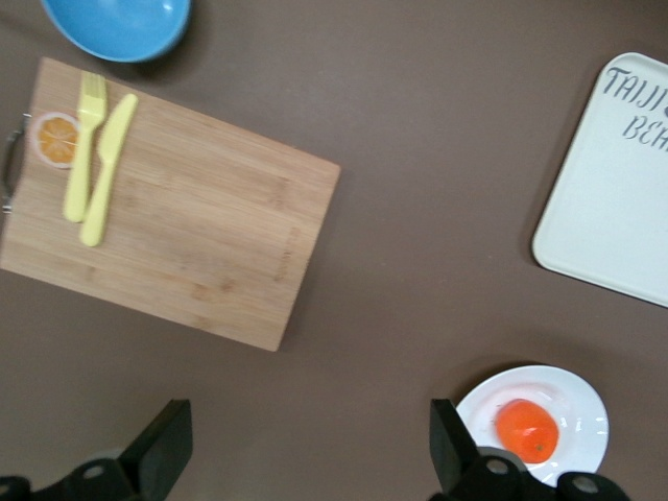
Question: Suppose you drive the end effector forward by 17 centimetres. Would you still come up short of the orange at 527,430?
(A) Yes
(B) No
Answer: A

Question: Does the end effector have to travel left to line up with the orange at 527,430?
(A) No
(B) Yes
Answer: A

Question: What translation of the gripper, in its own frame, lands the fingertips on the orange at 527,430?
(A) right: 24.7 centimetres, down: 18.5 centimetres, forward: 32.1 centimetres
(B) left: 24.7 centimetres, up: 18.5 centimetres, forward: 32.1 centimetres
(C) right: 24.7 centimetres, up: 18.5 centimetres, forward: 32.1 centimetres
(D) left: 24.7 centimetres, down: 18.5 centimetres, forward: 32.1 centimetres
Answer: A

